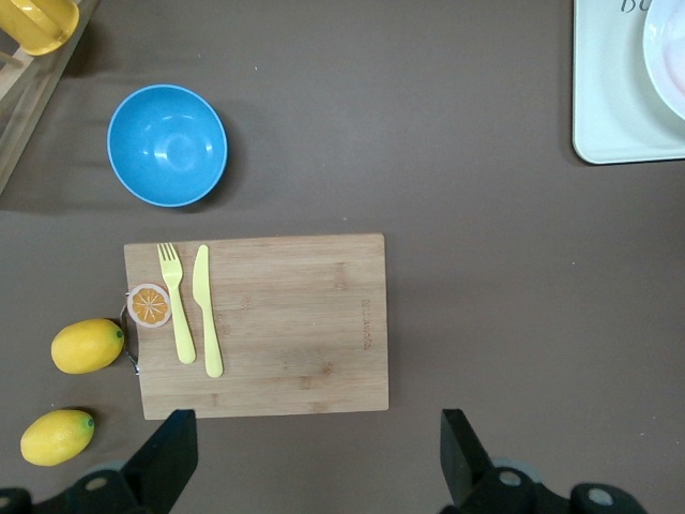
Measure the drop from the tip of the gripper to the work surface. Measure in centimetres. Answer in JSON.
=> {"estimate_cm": 38.3}
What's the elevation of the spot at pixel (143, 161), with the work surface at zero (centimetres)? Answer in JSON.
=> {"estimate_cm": 2.5}
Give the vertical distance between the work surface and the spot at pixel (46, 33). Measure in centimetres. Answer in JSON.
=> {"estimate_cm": 8.4}
